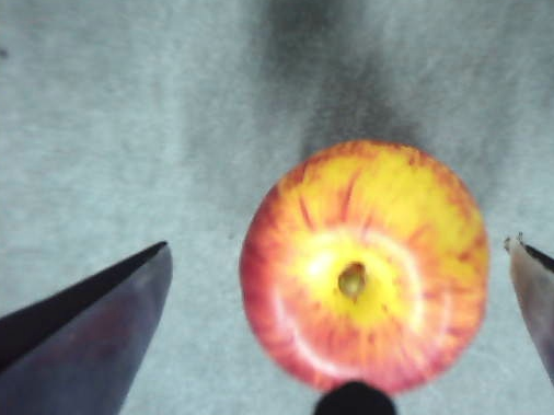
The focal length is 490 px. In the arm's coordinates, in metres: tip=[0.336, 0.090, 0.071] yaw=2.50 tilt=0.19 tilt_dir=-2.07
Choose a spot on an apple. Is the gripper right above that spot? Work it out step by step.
Apple: pixel (364, 267)
Where the gripper would land: (347, 254)
Gap right in the image ~ 0.004 m
Gap up in the image ~ 0.001 m
Image right, in the arm's axes = (cos(yaw), sin(yaw)) = (cos(2.50), sin(2.50)) = (-0.801, 0.598)
Image up, in the arm's axes = (-sin(yaw), cos(yaw)) = (-0.598, -0.801)
Move = gap right * image right + gap up * image up = 0.004 * (-0.801, 0.598) + 0.001 * (-0.598, -0.801) = (-0.004, 0.002) m
New position = tip + move = (0.336, 0.090) + (-0.004, 0.002) = (0.332, 0.092) m
Length of the move = sqrt((-0.004)**2 + 0.002**2) = 0.004 m
Lined up (within 0.02 m)? 0.004 < 0.02, so yes
